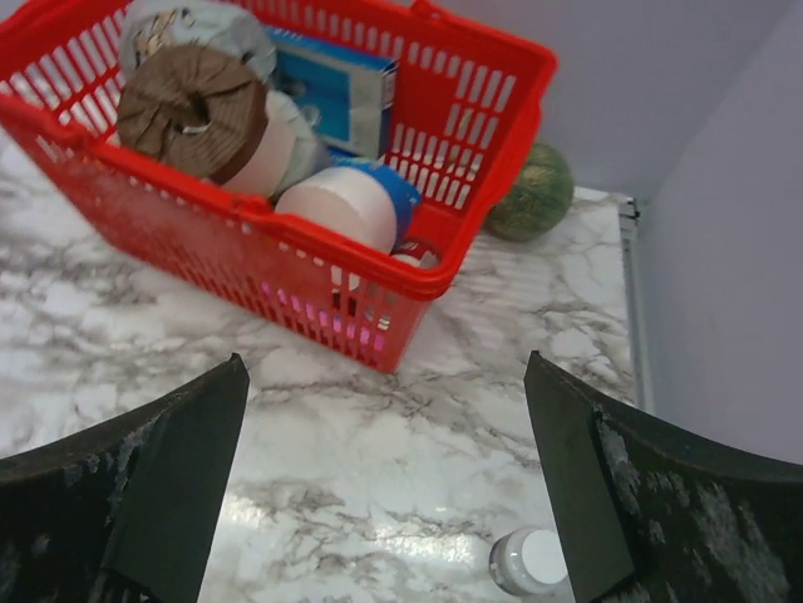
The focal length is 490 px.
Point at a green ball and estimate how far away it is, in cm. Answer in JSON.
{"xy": [533, 191], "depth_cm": 57.4}
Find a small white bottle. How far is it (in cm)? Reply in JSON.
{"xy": [530, 558], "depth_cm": 37.9}
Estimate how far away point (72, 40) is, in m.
0.479
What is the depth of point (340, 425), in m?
0.507
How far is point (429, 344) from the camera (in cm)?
56.6
